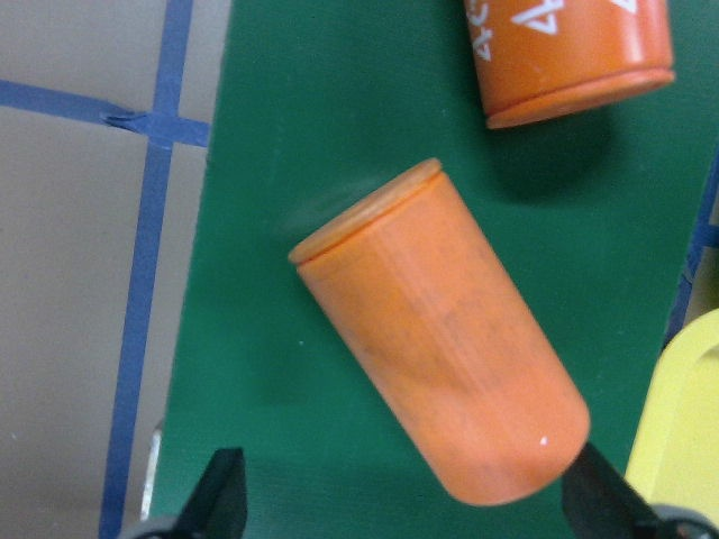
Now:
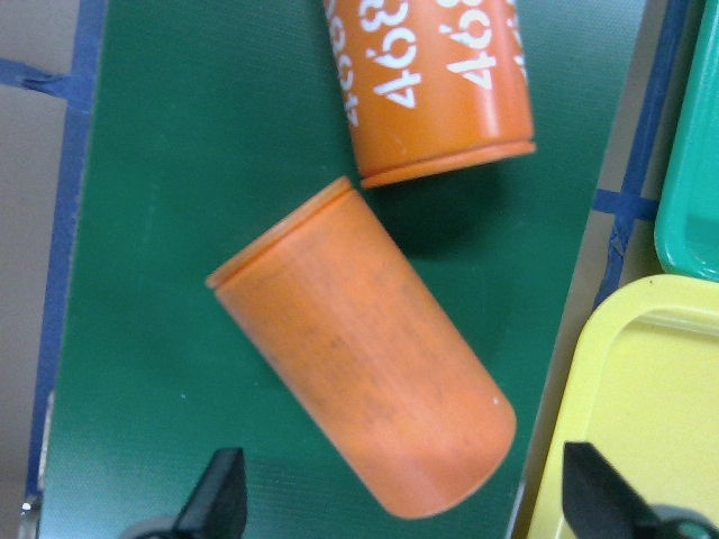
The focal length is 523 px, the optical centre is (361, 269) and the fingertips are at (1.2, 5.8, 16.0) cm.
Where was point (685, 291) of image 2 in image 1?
out of view
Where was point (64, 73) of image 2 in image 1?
[146, 110]
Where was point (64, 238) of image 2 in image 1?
[143, 269]
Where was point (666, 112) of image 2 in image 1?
out of view
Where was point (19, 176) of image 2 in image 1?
[101, 211]
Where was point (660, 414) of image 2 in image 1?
out of view
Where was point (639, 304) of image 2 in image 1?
[714, 335]
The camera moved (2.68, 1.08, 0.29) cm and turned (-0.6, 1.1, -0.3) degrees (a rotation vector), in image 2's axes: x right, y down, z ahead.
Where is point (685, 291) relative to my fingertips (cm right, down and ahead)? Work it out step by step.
In image 1: out of view, so can't triangulate
Depth by eye ≈ 20.9 cm
Right of the camera = (x − centre x) × depth / focal length = (685 − 361) × 20.9 / 523 = 12.9 cm
Down from the camera = (y − centre y) × depth / focal length = (291 − 269) × 20.9 / 523 = 0.9 cm
Offset = (right, down, depth) − fingertips = (12.9, 0.9, 20.9) − (1.2, 5.8, 16.0) = (11.7, -4.9, 4.9) cm
Would the fingertips close on that exact spot? no
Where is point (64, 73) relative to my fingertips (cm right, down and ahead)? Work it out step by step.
In image 1: (146, 110)
Lens distortion: small
Without the rotation = (146, 110) rotated by (0.6, -1.1, 0.3) degrees = (134, 102)
Disparity in x = 134 − 64 = 70 px
Pixels from centre = 134 − 361 = -227 px
Depth = (focal length × move right − pixels from centre × move ahead) / disparity = (523 × 2.68 − (-227) × 0.29) / 70 = (1401.64 − (-65.83)) / 70 = 1467.47 / 70 = 21.0 cm
Right of the camera = (x − centre x) × depth / focal length = (64 − 361) × 21.0 / 523 = -11.9 cm
Down from the camera = (y − centre y) × depth / focal length = (73 − 269) × 21.0 / 523 = -7.9 cm
Offset = (right, down, depth) − fingertips = (-11.9, -7.9, 21.0) − (1.2, 5.8, 16.0) = (-13.1, -13.7, 5.0) cm
Would the fingertips close on that exact spot? no
